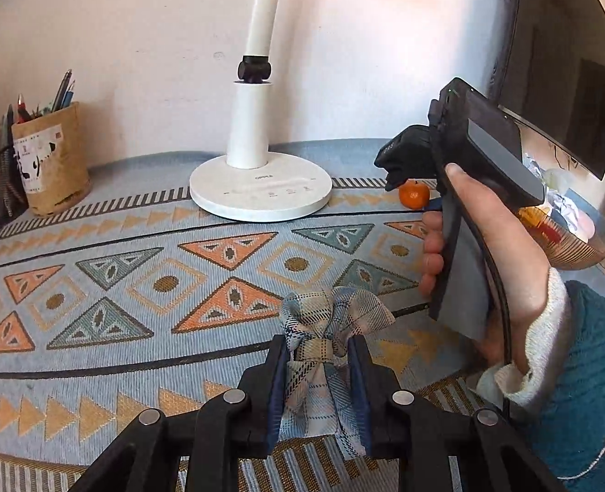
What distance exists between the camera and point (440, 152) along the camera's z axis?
15.7cm

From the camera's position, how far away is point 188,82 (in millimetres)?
297

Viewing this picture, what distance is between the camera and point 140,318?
159 mm

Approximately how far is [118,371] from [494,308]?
8.64 inches

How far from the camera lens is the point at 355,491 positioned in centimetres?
9.3

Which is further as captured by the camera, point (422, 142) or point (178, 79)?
point (178, 79)

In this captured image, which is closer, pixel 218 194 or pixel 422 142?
pixel 422 142

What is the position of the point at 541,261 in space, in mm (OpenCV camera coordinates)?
(119, 5, 103)

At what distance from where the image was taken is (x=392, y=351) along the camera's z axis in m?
0.163

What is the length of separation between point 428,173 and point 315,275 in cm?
12.9

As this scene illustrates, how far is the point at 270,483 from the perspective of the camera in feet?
0.310

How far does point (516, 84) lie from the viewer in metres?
0.307

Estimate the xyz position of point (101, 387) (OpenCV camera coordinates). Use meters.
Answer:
(-0.116, 0.076, 0.115)

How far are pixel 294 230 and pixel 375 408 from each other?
0.649ft

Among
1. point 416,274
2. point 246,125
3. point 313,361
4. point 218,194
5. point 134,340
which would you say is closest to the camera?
point 313,361

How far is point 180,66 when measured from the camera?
0.280 meters

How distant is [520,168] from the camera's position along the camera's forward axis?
0.141 meters

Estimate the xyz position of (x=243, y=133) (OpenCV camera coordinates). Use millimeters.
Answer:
(-66, -125, 290)

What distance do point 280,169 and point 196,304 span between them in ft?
0.652

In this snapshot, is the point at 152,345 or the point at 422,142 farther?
the point at 422,142

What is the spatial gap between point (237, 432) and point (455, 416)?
63mm

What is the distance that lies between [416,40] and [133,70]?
1.337 ft

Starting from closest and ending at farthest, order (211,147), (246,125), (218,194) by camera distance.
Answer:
(218,194) → (246,125) → (211,147)
